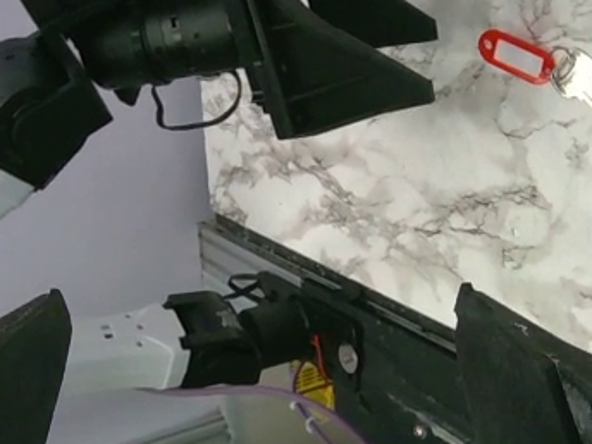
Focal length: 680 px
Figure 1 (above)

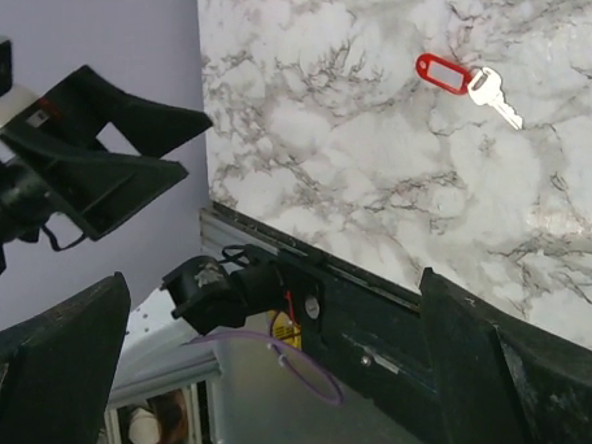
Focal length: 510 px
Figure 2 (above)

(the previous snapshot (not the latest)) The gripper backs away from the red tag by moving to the left.
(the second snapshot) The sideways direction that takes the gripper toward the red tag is right.
